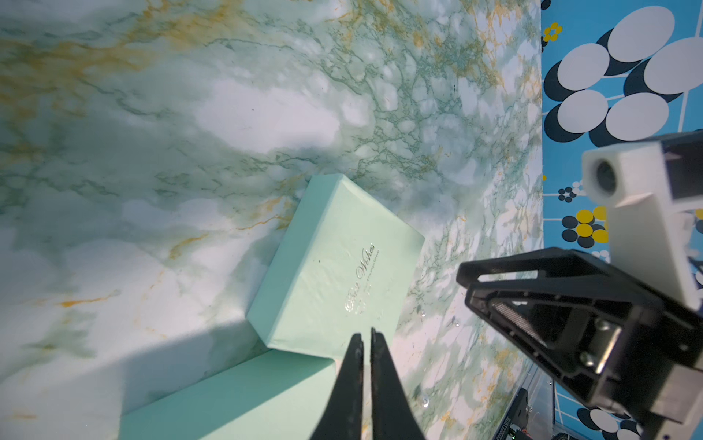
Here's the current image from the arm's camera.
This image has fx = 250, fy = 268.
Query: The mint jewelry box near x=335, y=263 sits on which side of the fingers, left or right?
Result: Left, as far as I can tell.
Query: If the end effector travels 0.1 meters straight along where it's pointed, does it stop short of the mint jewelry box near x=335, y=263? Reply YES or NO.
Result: NO
